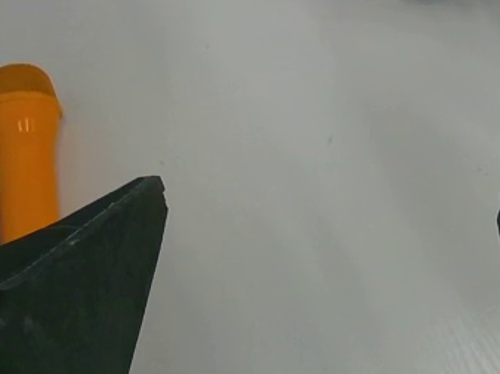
the orange microphone @ (22, 113) left or right of hand: left
fingertips to the orange microphone @ (22, 113) along approach axis: 15.7 cm
